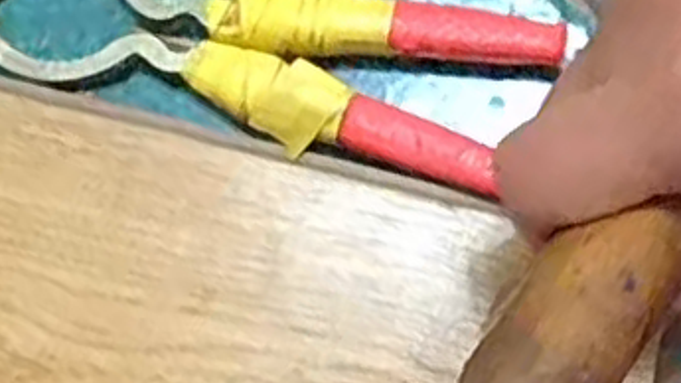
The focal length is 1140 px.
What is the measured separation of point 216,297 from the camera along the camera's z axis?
0.930ft

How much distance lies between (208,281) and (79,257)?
0.106ft

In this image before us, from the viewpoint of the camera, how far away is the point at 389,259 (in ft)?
0.929

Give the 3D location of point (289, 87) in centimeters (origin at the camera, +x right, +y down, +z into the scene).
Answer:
(-1.3, -2.7, 29.5)

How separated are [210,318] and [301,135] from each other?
0.051 meters

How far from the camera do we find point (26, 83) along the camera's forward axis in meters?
0.307

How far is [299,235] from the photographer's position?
0.285 m

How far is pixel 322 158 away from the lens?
0.298m

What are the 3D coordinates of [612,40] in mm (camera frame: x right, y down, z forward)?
(51, -28, 211)

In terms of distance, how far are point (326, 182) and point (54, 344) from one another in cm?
7.6

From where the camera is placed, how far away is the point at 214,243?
28.6cm

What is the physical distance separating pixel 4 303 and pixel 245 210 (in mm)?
61

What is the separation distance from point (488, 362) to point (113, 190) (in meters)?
0.127

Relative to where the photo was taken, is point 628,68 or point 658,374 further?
point 658,374

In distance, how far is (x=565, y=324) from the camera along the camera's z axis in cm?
19.8

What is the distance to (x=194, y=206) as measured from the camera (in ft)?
0.945

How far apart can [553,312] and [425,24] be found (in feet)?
0.389

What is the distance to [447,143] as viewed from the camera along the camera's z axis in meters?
0.292

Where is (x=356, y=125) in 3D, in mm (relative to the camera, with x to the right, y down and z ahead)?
(4, -17, 293)

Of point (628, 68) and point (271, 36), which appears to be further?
point (271, 36)
